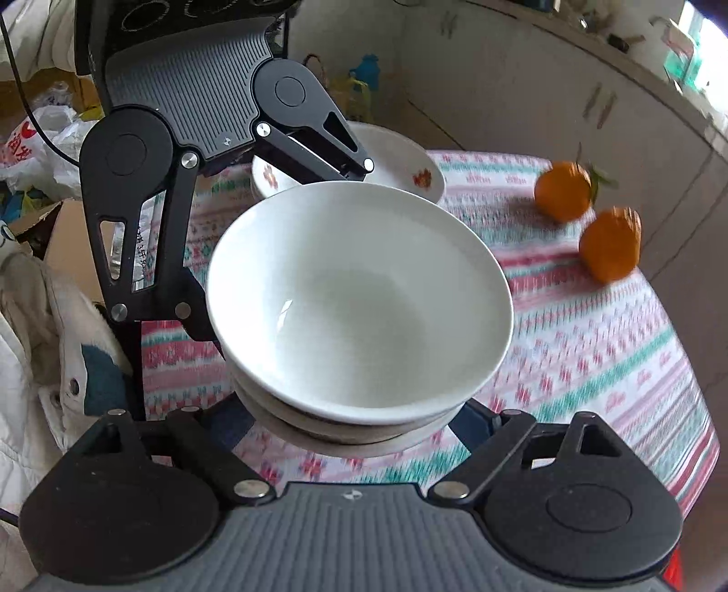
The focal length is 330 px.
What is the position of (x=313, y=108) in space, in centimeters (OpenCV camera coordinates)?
(-2.0, -10.6, 15.3)

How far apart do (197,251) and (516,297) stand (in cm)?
29.6

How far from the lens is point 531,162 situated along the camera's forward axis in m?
0.46

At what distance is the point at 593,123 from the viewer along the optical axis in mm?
723

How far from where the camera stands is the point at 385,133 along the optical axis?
0.34 metres

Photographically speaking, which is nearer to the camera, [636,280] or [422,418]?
[422,418]

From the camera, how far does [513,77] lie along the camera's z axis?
3.050 ft

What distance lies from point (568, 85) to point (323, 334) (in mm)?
1185

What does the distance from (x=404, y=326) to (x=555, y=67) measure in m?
1.20

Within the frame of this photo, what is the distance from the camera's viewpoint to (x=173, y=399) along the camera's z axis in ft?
0.67

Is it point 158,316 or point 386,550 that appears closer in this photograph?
point 386,550

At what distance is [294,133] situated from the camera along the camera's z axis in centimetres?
15.5

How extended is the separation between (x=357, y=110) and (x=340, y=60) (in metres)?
0.56

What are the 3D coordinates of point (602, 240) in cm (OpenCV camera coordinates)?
(27.9, -8.1, 29.7)

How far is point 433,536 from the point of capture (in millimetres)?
43

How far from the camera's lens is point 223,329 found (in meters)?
0.09

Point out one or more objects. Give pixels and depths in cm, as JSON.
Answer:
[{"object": "tablecloth", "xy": [591, 345], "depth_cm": 27.9}]

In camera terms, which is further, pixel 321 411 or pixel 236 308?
pixel 236 308
